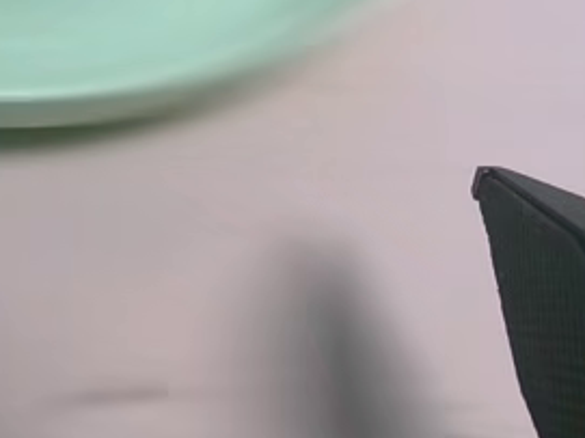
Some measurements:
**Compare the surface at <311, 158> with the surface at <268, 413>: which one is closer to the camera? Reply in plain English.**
It's the surface at <268, 413>.

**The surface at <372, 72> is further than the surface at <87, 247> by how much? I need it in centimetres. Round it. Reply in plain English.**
Around 5 centimetres deeper.

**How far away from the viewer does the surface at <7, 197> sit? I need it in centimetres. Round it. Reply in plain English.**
About 17 centimetres.

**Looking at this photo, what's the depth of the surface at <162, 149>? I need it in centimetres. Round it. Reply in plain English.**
18 centimetres, roughly.

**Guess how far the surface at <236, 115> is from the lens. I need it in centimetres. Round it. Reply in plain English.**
19 centimetres from the camera.

